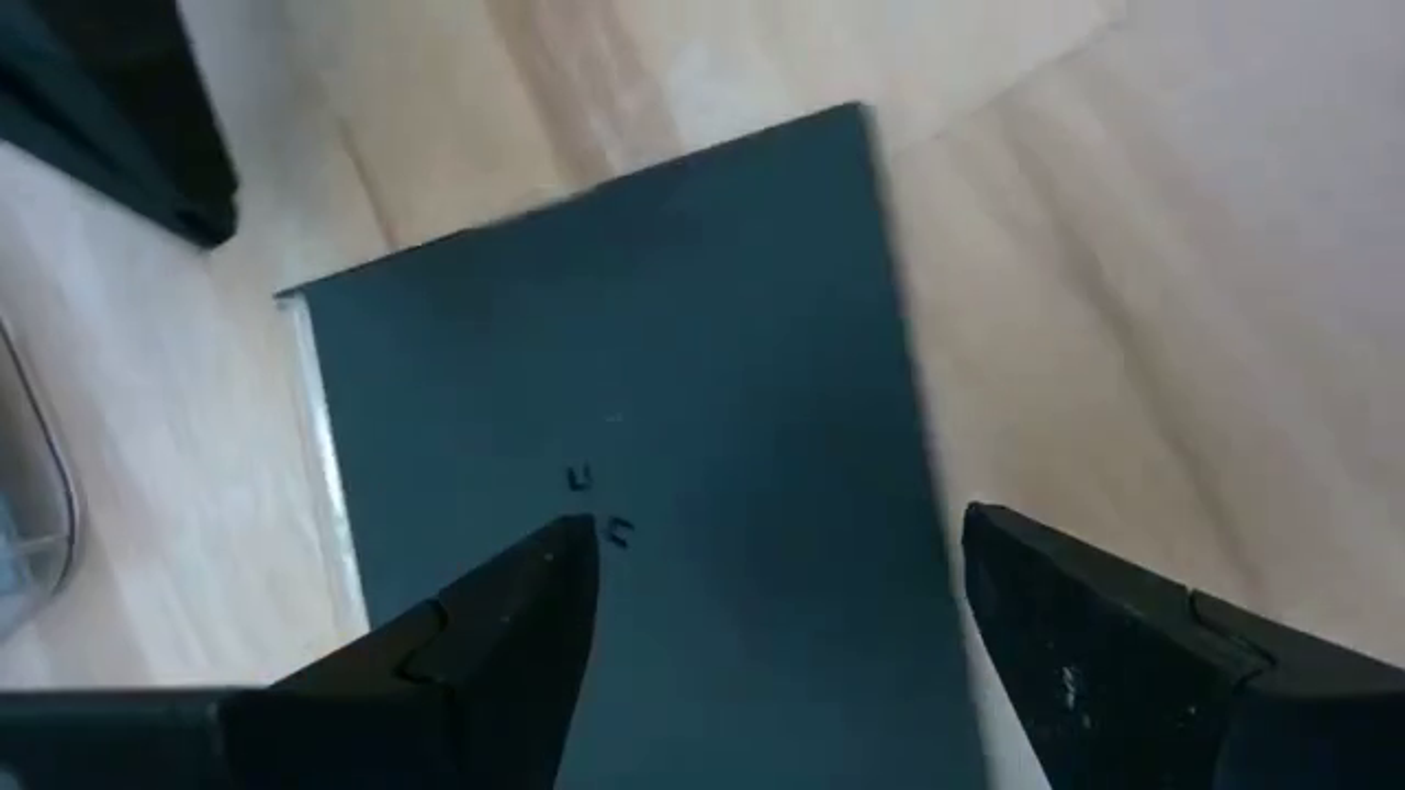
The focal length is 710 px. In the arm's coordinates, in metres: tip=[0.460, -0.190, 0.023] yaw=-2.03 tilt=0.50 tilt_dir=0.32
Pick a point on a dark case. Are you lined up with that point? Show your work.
Dark case: pixel (661, 551)
Where the gripper would land: (798, 513)
Error right in the image: about -0.027 m
Error up in the image: about -0.009 m
Image right, in the arm's axes = (cos(yaw), sin(yaw)) = (cos(-2.03), sin(-2.03)) = (-0.443, -0.896)
Image up, in the arm's axes = (-sin(yaw), cos(yaw)) = (0.896, -0.443)
Move = error right * image right + error up * image up = -0.027 * (-0.443, -0.896) + (-0.009) * (0.896, -0.443) = (0.004, 0.028) m
Goal = tip + move = (0.460, -0.190) + (0.004, 0.028) = (0.464, -0.162) m
Distance to move = sqrt(0.004^2 + 0.028^2) = 0.028 m
Lined up (within 0.02 m)? 0.028 >= 0.02, so no
